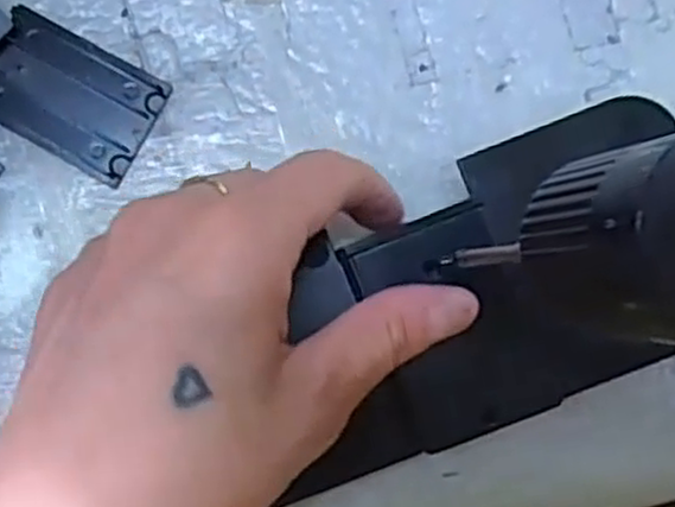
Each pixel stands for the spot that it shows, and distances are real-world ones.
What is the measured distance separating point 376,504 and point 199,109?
0.130m

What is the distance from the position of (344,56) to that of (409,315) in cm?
9.3

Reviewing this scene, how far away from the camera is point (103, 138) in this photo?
0.252 m

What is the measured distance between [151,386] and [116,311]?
0.020 m

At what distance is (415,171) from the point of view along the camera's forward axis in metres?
0.266

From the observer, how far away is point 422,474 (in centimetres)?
25.7

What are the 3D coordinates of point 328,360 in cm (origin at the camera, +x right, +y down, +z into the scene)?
(-0.3, 2.5, 19.9)

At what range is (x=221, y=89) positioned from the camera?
261 mm

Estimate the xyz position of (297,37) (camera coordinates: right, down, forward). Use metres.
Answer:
(-0.014, -0.066, 0.265)

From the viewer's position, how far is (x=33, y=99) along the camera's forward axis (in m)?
0.251

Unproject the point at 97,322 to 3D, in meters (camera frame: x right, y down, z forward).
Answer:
(-0.053, 0.015, 0.178)

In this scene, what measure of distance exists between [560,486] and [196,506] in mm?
132

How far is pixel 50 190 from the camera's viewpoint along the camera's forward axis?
0.825ft

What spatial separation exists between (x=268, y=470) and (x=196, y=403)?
2.4cm

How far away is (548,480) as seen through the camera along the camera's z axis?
10.26 inches

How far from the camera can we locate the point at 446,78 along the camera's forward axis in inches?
10.62

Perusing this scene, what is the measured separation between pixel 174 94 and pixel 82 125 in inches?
1.18

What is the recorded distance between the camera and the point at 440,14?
27.1 centimetres
